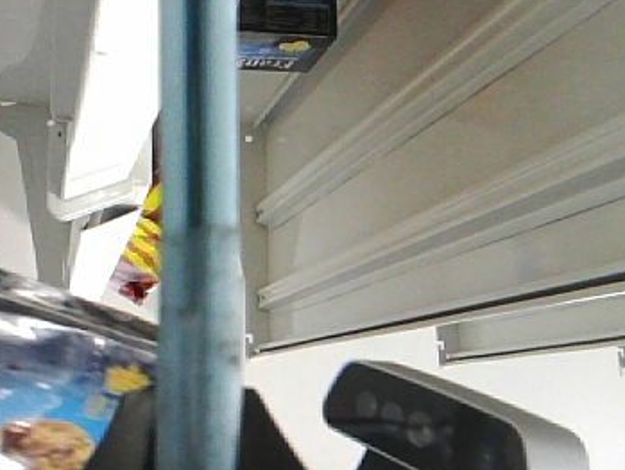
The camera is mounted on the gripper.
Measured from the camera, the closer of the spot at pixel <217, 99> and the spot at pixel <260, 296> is the spot at pixel <217, 99>.
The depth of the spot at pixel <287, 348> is 120.3 centimeters.
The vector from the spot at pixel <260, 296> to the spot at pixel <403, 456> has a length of 103.5 centimeters.
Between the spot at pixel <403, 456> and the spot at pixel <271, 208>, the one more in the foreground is the spot at pixel <403, 456>.
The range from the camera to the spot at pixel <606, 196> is 54.4 centimeters.
